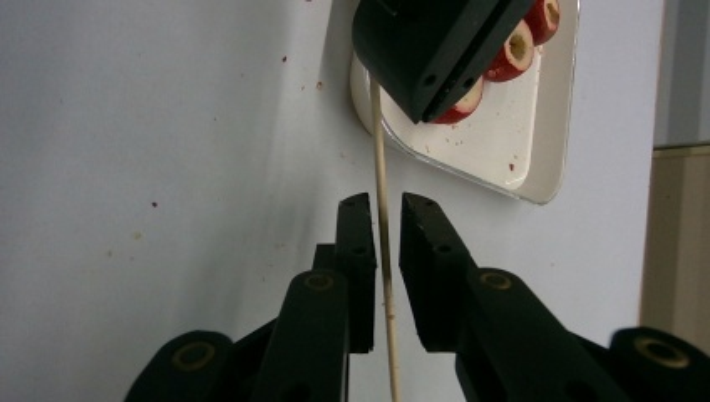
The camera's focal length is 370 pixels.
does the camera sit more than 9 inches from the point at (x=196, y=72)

nope

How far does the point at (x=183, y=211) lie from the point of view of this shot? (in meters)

approximately 0.102 meters

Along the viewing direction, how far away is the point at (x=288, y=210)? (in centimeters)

approximately 12.2 centimeters

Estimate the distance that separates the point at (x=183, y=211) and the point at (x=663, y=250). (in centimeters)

approximately 141.9 centimeters

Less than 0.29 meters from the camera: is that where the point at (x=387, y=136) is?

yep

